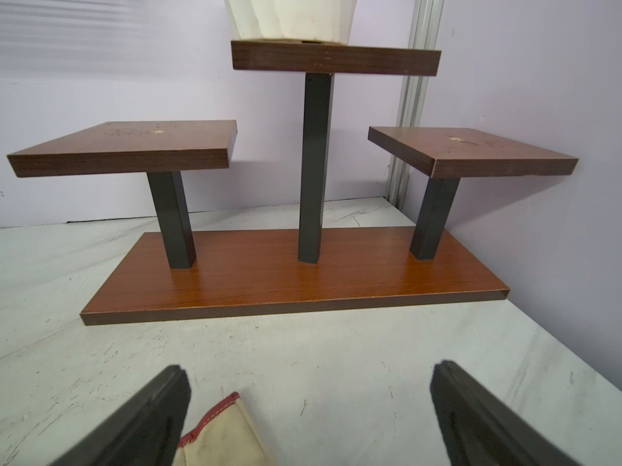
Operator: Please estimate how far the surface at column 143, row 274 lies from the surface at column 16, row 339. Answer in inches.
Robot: 4.4in
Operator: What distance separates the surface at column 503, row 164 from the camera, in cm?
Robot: 23.0cm
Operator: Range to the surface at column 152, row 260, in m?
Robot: 0.327m
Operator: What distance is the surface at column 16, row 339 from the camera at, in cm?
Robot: 24.4cm
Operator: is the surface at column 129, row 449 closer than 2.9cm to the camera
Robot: no
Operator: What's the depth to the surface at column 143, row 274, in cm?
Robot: 30.4cm
